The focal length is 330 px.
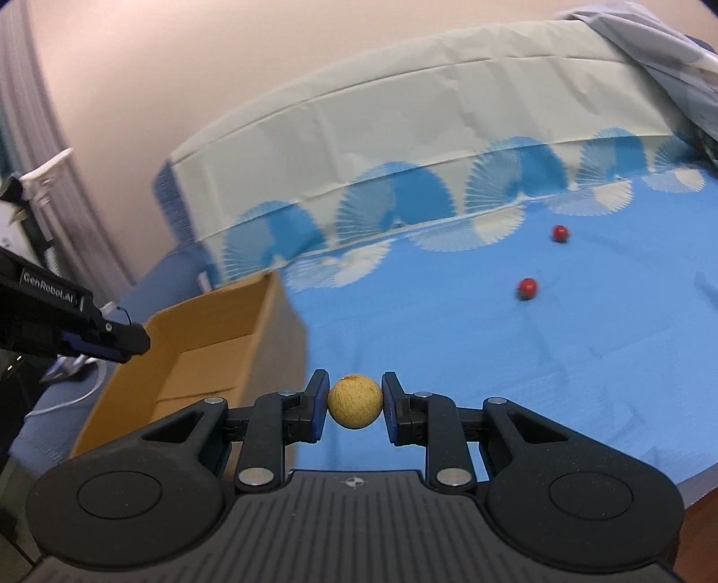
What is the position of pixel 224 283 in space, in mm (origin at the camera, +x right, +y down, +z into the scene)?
(-333, -42, 807)

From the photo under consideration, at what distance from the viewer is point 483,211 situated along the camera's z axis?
0.69m

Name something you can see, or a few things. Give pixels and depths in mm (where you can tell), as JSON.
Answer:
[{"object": "box", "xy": [251, 328]}, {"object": "round tan fruit", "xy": [355, 402], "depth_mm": 119}]

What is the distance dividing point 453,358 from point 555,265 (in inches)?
9.59

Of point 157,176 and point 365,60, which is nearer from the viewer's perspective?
point 365,60

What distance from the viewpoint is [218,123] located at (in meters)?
0.68

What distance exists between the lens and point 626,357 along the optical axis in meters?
0.29

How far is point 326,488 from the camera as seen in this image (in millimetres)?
54

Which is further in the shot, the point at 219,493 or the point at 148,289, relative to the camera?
the point at 148,289

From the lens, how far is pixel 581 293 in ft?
1.32

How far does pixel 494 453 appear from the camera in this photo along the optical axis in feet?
0.25

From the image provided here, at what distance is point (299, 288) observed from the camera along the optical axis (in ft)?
2.33

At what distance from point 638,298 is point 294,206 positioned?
27.07 inches

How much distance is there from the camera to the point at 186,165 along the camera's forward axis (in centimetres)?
71.7

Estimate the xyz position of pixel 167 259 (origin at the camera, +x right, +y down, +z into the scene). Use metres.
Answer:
(-0.486, -0.105, 0.768)

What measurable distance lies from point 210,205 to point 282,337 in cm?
48.0

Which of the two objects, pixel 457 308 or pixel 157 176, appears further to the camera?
pixel 157 176

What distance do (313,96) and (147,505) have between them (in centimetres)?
76.6
